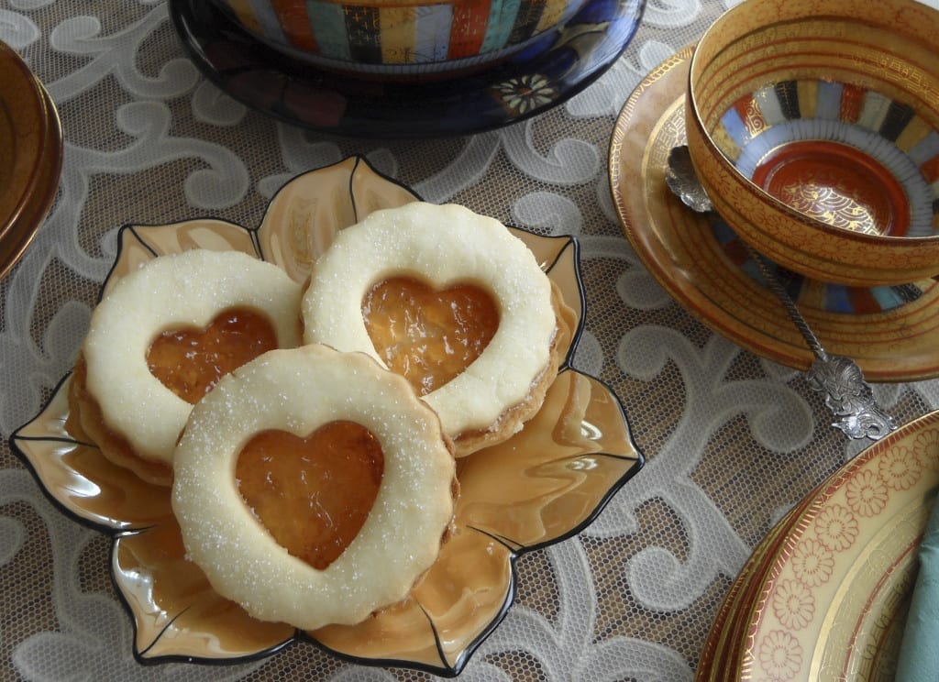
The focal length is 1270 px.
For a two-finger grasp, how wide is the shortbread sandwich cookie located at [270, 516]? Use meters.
0.067 m

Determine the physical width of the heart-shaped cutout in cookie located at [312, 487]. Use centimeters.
3.4 cm

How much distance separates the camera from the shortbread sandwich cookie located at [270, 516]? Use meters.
0.308 m

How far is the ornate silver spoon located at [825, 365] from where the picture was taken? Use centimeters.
35.3 cm

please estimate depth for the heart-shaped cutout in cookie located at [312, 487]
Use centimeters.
30.8 cm

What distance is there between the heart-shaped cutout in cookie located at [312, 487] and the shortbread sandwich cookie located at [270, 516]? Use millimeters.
12 mm

